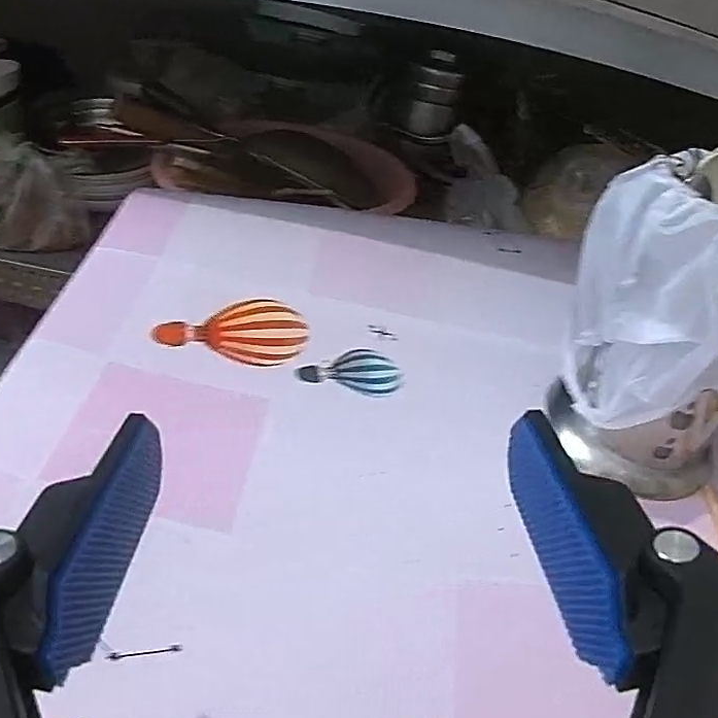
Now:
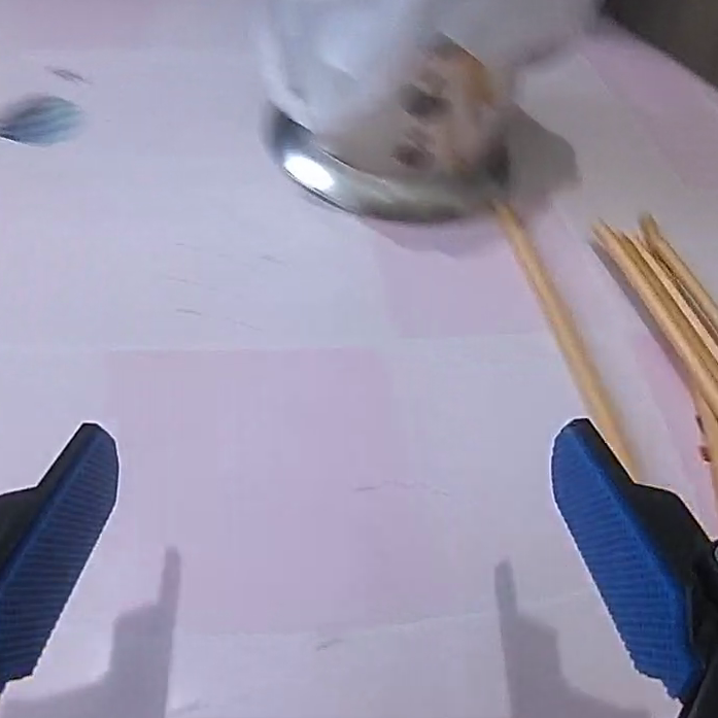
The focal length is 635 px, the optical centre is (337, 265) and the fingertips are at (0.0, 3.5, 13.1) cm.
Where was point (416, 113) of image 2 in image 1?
[676, 427]
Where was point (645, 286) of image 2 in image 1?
out of view
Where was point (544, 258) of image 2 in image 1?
out of view
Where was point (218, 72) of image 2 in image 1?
[501, 350]
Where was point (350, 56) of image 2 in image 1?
[646, 387]
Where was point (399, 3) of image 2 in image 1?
[694, 363]
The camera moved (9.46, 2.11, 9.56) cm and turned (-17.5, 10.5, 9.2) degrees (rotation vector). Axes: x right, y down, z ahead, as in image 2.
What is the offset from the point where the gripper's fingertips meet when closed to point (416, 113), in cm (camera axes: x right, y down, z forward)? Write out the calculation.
Same point in image 1: (676, 427)
Lens distortion: too large to triangulate
Estimated depth ≈ 24.0 cm
Right of the camera ≈ 3.1 cm
Down from the camera ≈ -5.9 cm
Offset = (right, down, depth) − fingertips = (3.1, -5.9, 24.0) − (0.0, 3.5, 13.1) = (3.1, -9.4, 10.9) cm
Would closing now pinch that exact spot? no
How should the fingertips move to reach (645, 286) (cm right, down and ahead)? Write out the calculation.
Same point in image 1: out of view, so can't triangulate
Estimated depth ≈ 24.4 cm
Right of the camera ≈ 12.9 cm
Down from the camera ≈ 0.9 cm
Offset = (right, down, depth) − fingertips = (12.9, 0.9, 24.4) − (0.0, 3.5, 13.1) = (12.9, -2.6, 11.3) cm
Would closing now pinch that exact spot? no
